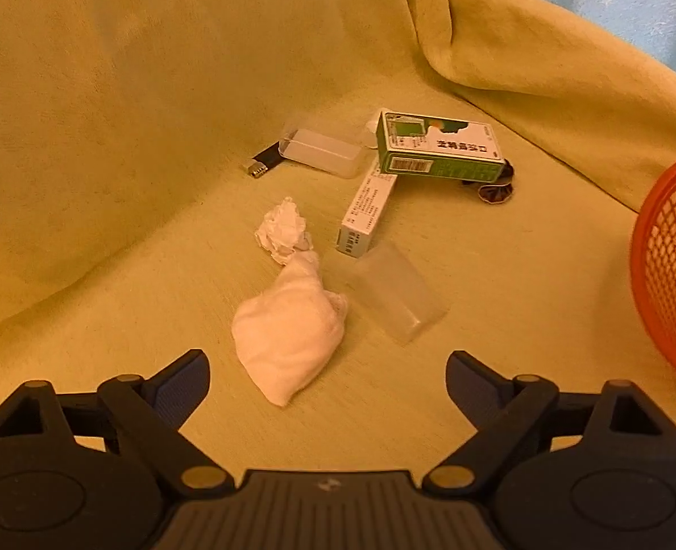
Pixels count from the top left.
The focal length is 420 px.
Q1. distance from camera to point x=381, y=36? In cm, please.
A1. 45.7 cm

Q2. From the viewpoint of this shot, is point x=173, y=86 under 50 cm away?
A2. Yes

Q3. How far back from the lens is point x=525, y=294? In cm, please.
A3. 36.1 cm

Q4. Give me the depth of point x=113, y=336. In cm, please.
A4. 31.9 cm

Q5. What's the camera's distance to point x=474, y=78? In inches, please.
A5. 19.0 in

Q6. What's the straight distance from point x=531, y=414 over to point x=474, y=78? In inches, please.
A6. 19.8 in

